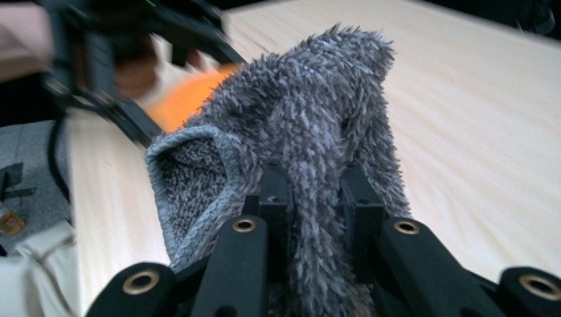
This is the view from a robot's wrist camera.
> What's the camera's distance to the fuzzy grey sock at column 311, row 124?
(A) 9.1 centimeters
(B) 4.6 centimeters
A
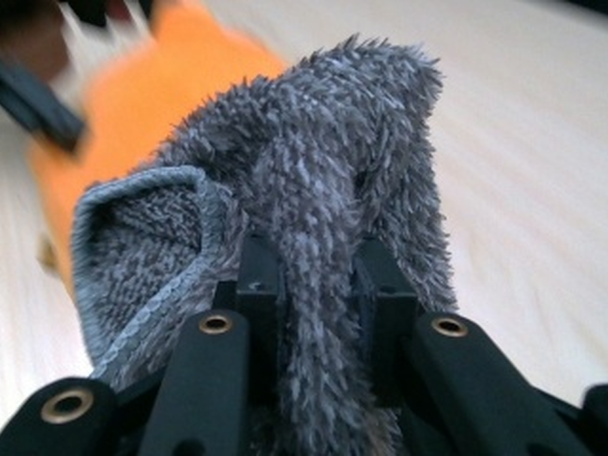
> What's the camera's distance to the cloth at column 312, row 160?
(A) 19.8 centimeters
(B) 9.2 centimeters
B
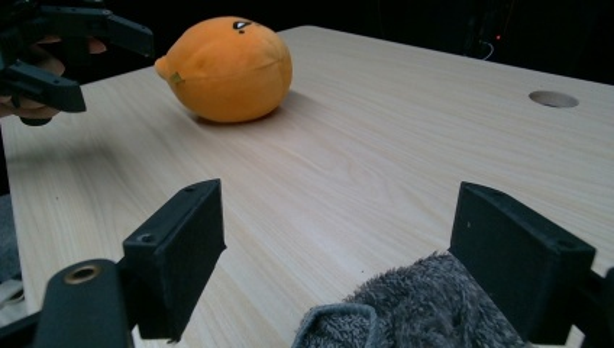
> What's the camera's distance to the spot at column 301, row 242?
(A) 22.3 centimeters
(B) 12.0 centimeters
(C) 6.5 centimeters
A
